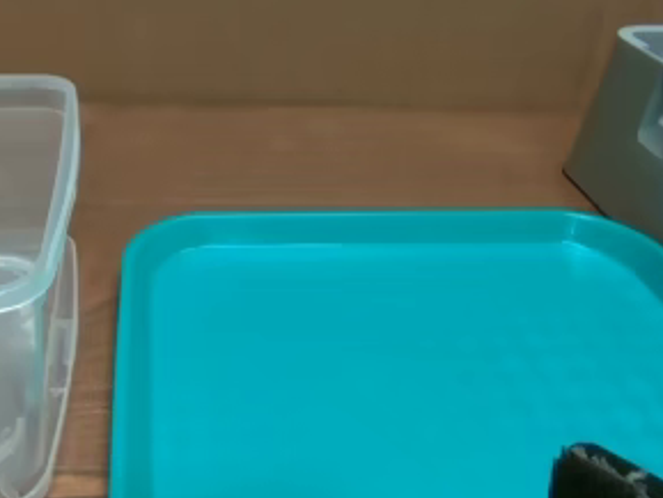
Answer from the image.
- the surface at (393, 262) to the surface at (457, 487) straight line: 6.1 inches
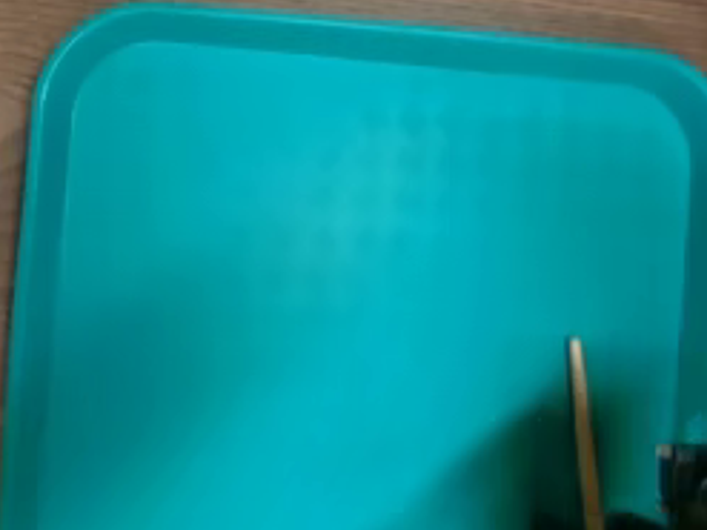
- the surface at (668, 488) to the surface at (324, 244) straight line: 6.3 inches
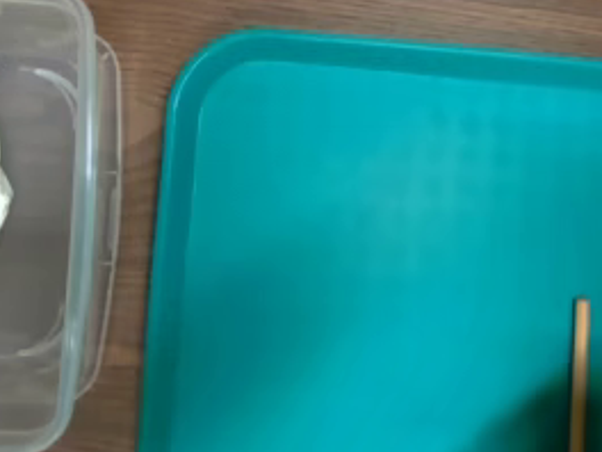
- the surface at (575, 370) to the surface at (484, 97) straight line: 6.2 inches
